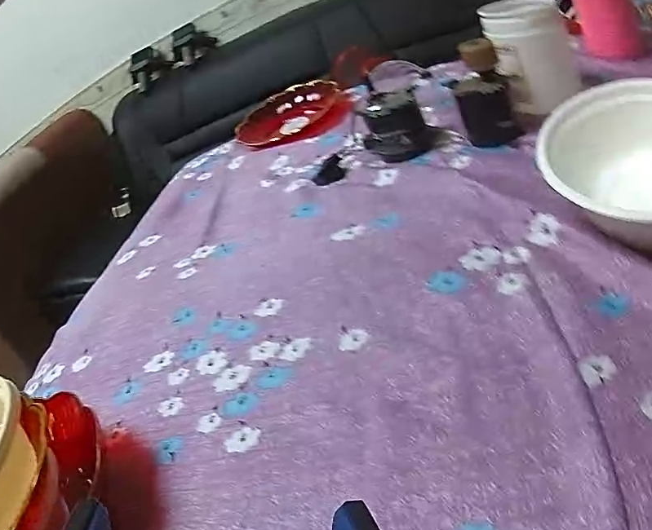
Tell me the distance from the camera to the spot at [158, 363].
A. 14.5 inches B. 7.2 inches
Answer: A. 14.5 inches
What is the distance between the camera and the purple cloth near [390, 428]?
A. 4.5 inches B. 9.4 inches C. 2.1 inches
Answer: B. 9.4 inches
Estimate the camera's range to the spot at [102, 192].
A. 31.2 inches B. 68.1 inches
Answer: B. 68.1 inches
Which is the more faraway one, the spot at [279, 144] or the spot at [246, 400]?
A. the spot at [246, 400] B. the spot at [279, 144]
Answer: B. the spot at [279, 144]
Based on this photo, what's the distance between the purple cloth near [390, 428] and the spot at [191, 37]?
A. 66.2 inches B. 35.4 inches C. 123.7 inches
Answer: A. 66.2 inches
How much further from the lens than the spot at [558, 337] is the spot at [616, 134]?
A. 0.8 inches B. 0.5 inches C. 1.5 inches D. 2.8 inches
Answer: D. 2.8 inches
